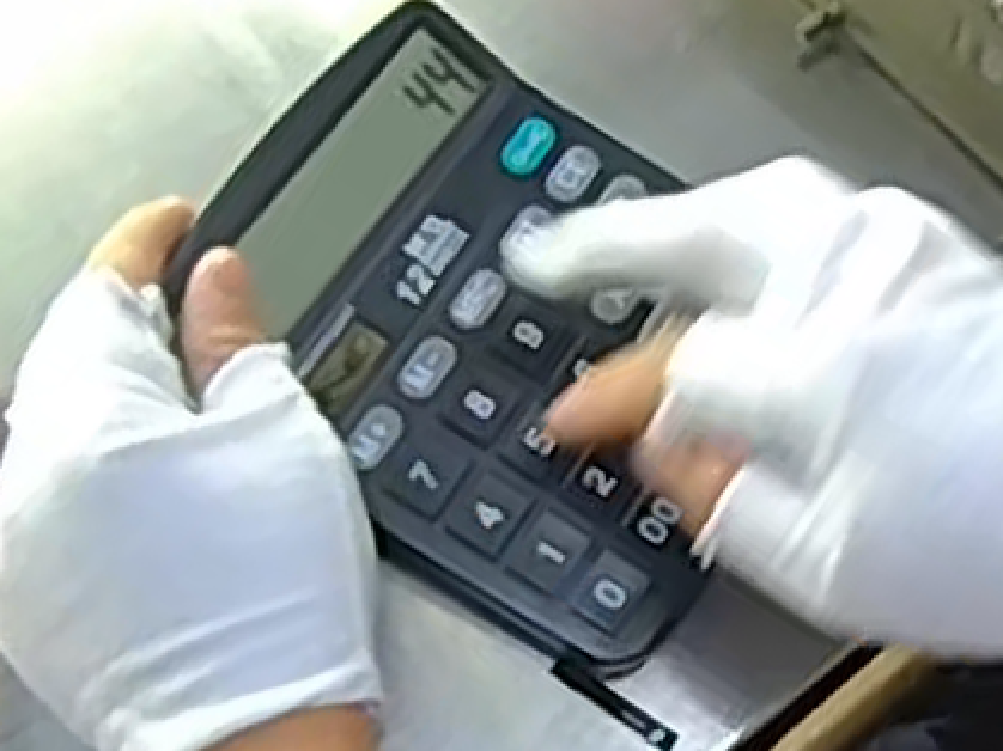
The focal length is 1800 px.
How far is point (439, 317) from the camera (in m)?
0.418
